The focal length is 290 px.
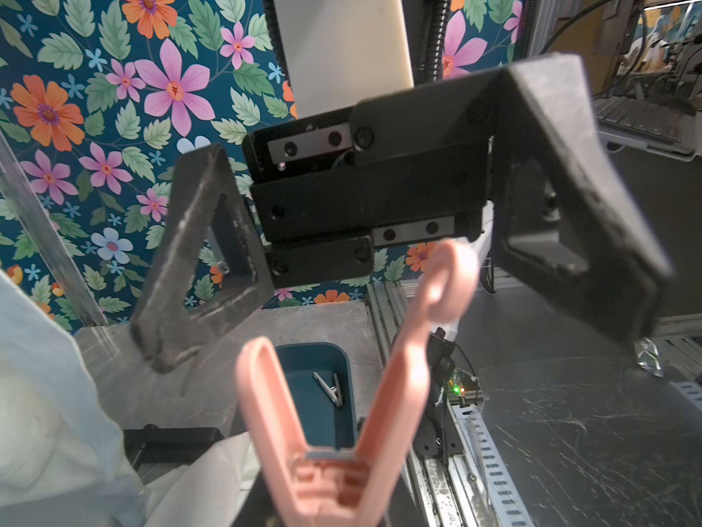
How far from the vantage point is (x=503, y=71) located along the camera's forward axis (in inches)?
3.59

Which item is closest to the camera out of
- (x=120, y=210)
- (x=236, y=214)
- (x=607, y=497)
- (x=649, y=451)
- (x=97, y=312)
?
(x=236, y=214)

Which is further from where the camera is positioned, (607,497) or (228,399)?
(228,399)

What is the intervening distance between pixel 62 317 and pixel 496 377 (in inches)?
38.69

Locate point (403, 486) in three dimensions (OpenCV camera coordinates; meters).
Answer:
(0.012, 0.048, 0.068)

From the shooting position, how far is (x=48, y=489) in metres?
0.224

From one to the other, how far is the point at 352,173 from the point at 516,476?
1.634 ft

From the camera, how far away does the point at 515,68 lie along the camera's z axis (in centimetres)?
8.7

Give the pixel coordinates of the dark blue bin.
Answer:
(291,365)

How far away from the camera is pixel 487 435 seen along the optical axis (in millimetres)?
472

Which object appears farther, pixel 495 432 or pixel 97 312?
pixel 97 312

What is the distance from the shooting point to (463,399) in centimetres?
52.3

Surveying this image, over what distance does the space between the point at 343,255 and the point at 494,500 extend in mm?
451

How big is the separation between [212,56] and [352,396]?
595 millimetres

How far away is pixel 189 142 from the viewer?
22.44 inches

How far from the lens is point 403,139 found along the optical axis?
0.107m

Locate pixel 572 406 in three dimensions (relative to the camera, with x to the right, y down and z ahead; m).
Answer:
(0.367, 0.223, 0.513)

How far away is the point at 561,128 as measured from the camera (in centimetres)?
7.5
